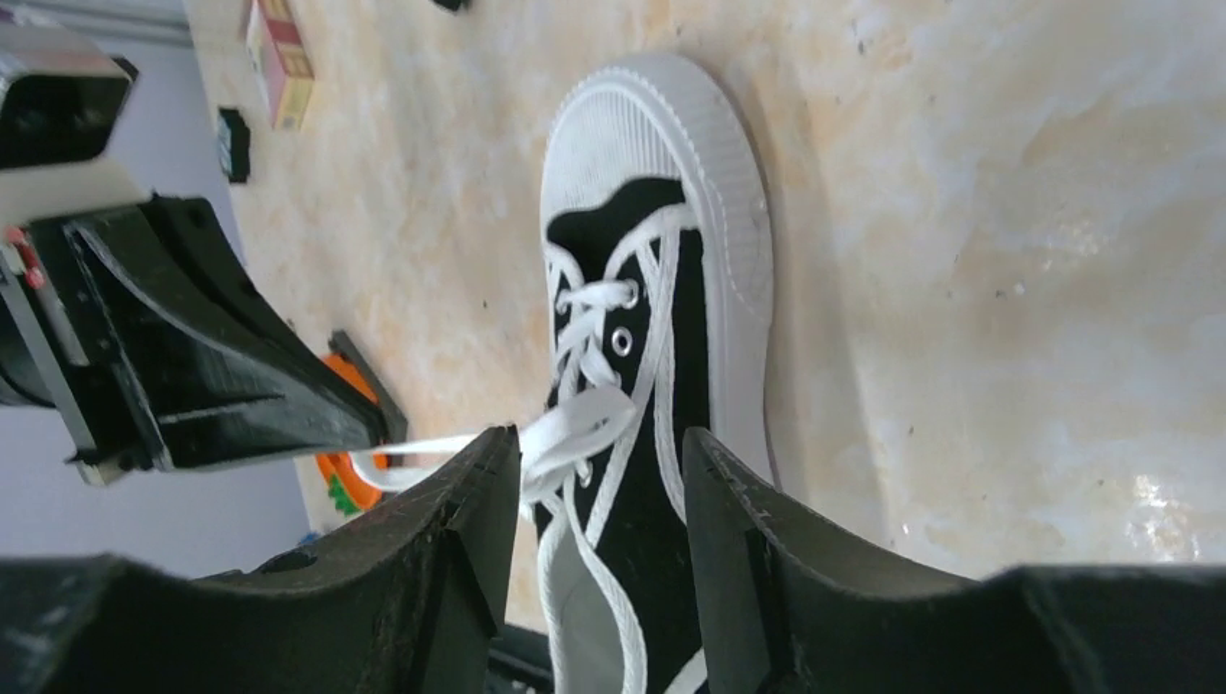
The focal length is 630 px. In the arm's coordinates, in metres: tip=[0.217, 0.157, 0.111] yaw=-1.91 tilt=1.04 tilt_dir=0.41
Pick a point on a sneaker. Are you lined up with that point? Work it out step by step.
Sneaker: pixel (652, 195)
Spot straight below the gripper: (817, 379)
Offset right in the image: about -0.034 m
Offset up in the image: about 0.059 m
Image right, in the arm's axes = (cos(yaw), sin(yaw)) = (cos(-1.91), sin(-1.91)) = (-0.333, -0.943)
Image up, in the arm's axes = (-sin(yaw), cos(yaw)) = (0.943, -0.333)
Move = offset right * image right + offset up * image up = -0.034 * (-0.333, -0.943) + 0.059 * (0.943, -0.333) = (0.067, 0.012) m
New position = tip + move = (0.217, 0.157) + (0.067, 0.012) = (0.284, 0.169) m
Distance to move = sqrt(0.067^2 + 0.012^2) = 0.068 m
Lined up (within 0.02 m)? 0.068 >= 0.02, so no
